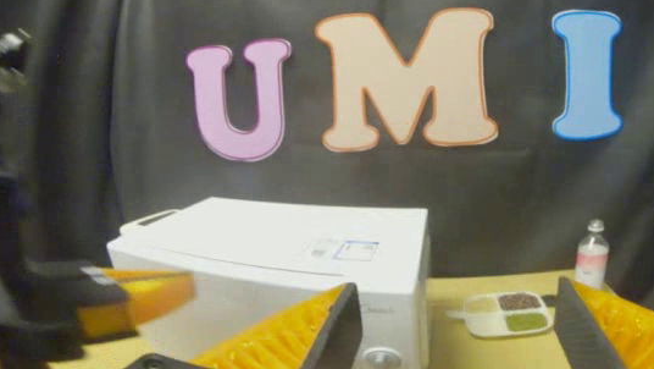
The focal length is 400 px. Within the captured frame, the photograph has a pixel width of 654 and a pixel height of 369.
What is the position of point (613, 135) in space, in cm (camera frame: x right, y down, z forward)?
(62.5, -10.7, 69.1)

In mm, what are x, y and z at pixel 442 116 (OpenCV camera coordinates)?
(238, -159, 777)

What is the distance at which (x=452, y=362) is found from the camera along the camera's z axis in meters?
0.564

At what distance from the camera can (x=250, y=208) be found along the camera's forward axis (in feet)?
2.351

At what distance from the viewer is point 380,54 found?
76.9 cm

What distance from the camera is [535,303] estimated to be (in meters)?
0.658

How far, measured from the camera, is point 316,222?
0.628 metres

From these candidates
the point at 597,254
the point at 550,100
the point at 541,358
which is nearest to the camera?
the point at 541,358

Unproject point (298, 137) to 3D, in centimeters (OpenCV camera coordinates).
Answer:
(-6.5, -11.5, 86.9)

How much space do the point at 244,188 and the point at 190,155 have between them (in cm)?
17.1

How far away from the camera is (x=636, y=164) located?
0.672m

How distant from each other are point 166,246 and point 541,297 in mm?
697

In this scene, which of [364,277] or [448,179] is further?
[448,179]

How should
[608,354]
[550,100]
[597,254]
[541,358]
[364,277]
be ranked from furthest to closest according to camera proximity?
[550,100] > [597,254] > [541,358] > [364,277] > [608,354]

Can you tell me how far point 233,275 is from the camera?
47.4 cm

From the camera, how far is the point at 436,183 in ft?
2.705

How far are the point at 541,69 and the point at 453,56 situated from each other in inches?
7.67

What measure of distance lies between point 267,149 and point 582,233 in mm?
762

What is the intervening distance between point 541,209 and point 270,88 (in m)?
0.688

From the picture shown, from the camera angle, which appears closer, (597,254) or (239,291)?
(239,291)

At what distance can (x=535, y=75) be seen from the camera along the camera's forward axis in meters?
0.704

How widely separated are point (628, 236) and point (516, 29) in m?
0.641

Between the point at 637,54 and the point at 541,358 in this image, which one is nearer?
the point at 541,358
